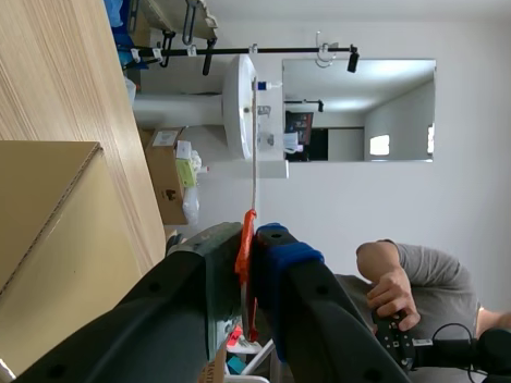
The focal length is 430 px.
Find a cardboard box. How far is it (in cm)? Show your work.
Location: (169, 189)
Edges: (163, 128), (167, 224)
Span in the image = √((167 − 163)² + (224 − 128)²) = 96 px
Physical span ≈ 50.6 cm
Depth = focal length × physical span ÷ span in the image = 430 × 50.6 ÷ 96 = 226.6 cm
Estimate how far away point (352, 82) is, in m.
2.526
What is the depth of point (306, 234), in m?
2.568
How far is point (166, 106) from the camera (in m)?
2.221
